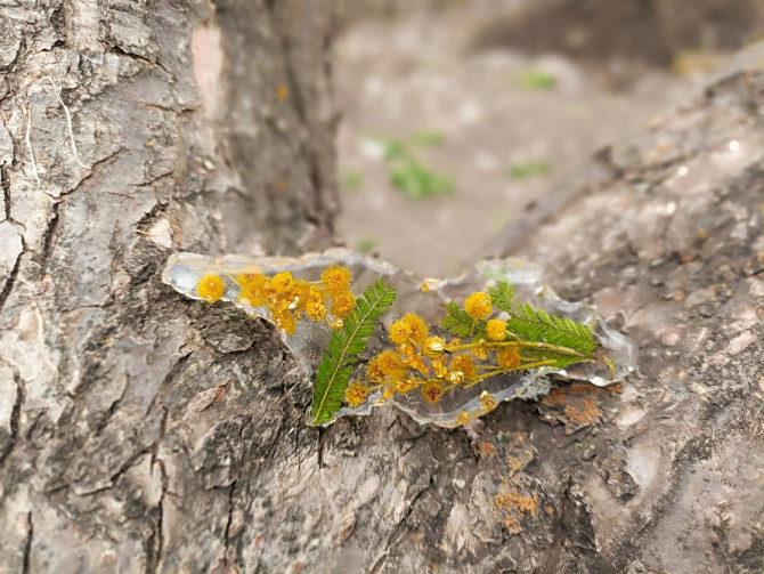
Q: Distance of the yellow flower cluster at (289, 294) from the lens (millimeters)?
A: 150 mm, roughly.
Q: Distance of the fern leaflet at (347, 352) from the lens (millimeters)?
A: 149 mm, roughly.
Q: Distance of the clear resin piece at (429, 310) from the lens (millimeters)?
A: 164 mm, roughly.
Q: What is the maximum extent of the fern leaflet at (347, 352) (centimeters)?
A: 3 cm.
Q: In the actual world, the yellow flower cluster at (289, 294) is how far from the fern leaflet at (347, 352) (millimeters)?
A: Looks like 17 mm.
